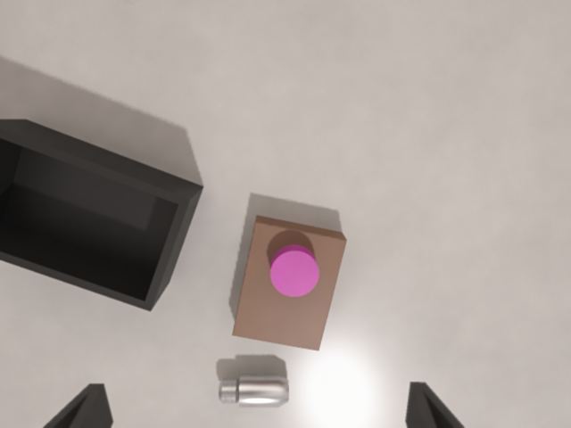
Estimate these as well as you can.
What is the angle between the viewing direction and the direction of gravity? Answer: 13°
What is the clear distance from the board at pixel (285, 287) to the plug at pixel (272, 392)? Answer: 2.8 cm
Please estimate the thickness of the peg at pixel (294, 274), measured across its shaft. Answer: 2.8 cm
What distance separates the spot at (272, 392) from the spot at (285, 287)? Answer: 7.9 cm
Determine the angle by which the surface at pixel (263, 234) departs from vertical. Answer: 90°
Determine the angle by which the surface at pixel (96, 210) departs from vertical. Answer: 90°
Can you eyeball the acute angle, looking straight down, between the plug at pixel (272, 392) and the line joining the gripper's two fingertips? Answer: 2°
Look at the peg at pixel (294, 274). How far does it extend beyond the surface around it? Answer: 1.2 cm
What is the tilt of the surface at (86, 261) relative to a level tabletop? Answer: 90°
